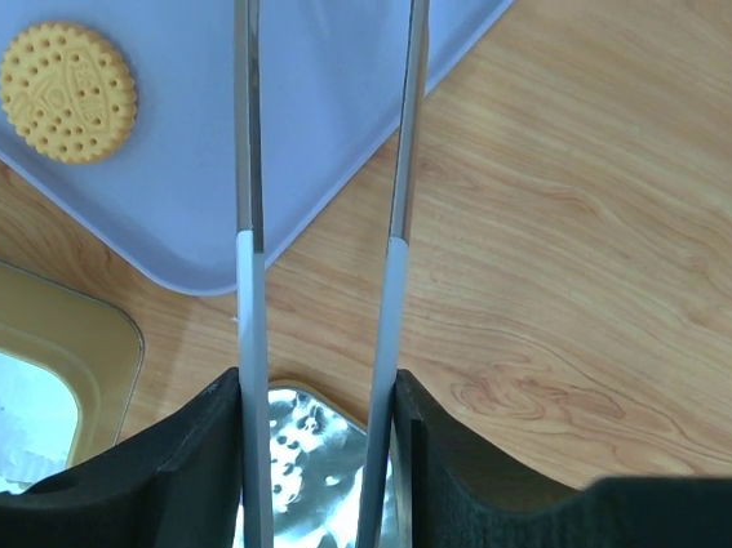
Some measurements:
**Question:** To bring the cookie within the gripper's grasp, should the gripper travel toward the camera image's right side?
**Answer:** No.

**Question:** After a horizontal flip of this photo, the cookie would be on which side of the gripper: right or left?
**Answer:** Right.

